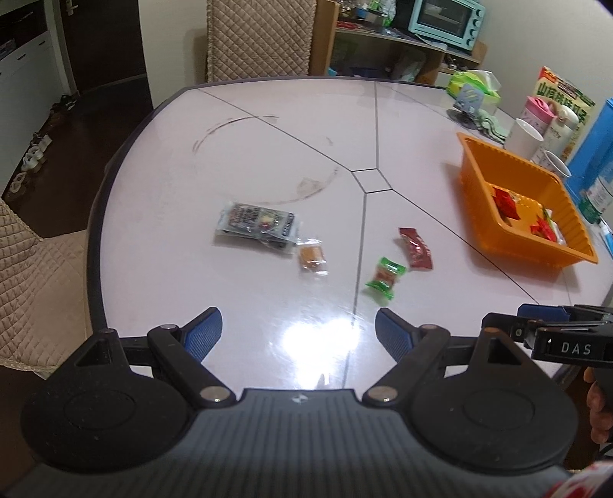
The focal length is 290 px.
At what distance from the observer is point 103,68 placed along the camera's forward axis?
1.890 metres

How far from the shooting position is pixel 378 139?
45.8 cm

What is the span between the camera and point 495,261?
12.96 inches

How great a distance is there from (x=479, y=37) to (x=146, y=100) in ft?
7.687

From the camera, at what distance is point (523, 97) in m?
0.933

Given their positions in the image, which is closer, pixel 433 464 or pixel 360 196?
pixel 433 464

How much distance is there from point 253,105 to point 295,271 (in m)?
0.351

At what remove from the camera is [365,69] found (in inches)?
50.63

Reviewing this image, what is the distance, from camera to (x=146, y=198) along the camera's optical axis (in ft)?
1.082

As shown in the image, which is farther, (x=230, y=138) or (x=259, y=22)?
(x=259, y=22)

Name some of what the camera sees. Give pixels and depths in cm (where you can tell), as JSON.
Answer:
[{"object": "red wrapper", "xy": [415, 248], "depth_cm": 30.9}, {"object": "grey printed packet", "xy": [255, 223], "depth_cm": 29.2}, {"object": "green-wrapped candy", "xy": [385, 278], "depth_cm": 27.8}, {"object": "blue box", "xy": [592, 149]}, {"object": "orange tray", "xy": [479, 165]}, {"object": "small clear-wrapped brown biscuit", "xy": [312, 255]}]

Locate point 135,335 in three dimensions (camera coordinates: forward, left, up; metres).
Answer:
(0.230, 0.156, -0.089)

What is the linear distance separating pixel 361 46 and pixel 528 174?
126.6 centimetres

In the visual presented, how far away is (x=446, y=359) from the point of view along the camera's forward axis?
8.3 cm

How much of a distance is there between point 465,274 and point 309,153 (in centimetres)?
27.5

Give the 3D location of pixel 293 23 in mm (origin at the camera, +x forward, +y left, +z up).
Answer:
(911, 24, 882)

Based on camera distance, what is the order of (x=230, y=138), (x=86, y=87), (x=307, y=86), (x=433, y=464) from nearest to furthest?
(x=433, y=464), (x=230, y=138), (x=307, y=86), (x=86, y=87)

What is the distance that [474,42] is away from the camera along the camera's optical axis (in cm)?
102.4
